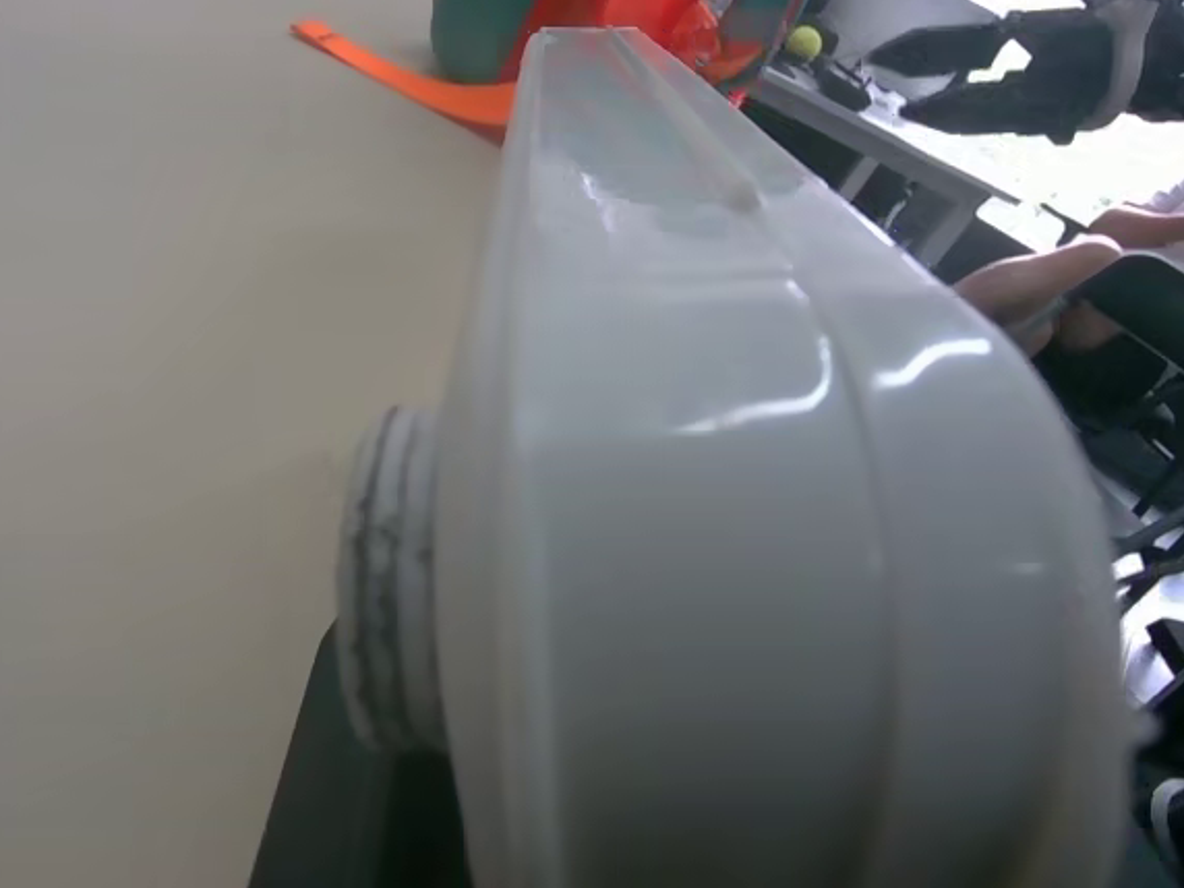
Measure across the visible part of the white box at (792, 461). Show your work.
Real size ≈ 4.4 cm
Endpoints: (437, 461), (1085, 461)
Size in the image = 1085 - 437 = 648 px
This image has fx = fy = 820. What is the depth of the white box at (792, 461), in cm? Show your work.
Depth = focal length * real size / size in the image = 820 * 4.4 / 648 = 5.6 cm
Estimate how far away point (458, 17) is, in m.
0.419
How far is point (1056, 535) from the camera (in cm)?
5.2
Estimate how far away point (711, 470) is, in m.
0.052
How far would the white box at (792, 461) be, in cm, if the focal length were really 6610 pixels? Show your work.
Depth = focal length * real size / size in the image = 6610 * 4.4 / 648 = 44.9 cm
